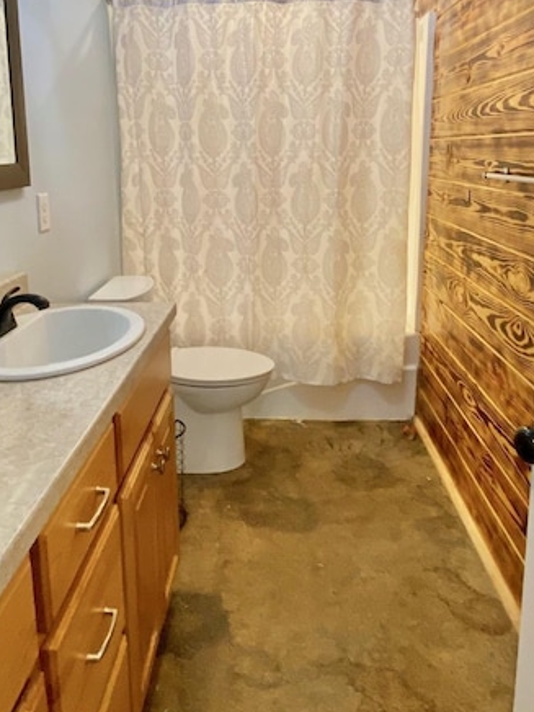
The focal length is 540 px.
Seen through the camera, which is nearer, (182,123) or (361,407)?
(182,123)

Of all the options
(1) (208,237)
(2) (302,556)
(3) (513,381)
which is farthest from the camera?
(1) (208,237)

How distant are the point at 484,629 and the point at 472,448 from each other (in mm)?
538

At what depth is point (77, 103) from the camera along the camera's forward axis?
1804 millimetres

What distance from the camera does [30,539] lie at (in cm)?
71

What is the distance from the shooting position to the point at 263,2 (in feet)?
6.61

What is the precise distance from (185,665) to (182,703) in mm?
94

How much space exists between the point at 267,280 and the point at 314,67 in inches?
37.6

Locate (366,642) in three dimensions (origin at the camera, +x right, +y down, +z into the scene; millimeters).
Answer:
(265, 740, 1691)

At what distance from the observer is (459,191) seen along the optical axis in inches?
76.5

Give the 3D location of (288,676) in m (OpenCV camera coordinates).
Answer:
(0.05, 0.78, 1.59)

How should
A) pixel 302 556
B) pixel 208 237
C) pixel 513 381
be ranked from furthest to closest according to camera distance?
pixel 208 237
pixel 302 556
pixel 513 381

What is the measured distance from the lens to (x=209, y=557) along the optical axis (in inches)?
77.0

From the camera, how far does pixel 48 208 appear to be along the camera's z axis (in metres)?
1.64

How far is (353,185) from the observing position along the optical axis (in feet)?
7.53

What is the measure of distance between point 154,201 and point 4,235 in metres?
0.99

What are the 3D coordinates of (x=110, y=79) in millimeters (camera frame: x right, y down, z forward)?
(-679, -1207, 2112)

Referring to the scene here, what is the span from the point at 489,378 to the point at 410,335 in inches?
33.9

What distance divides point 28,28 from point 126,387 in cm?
115

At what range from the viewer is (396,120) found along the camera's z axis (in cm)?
217

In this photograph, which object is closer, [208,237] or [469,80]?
[469,80]

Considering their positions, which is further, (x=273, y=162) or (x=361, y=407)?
(x=361, y=407)

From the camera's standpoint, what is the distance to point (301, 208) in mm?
2327
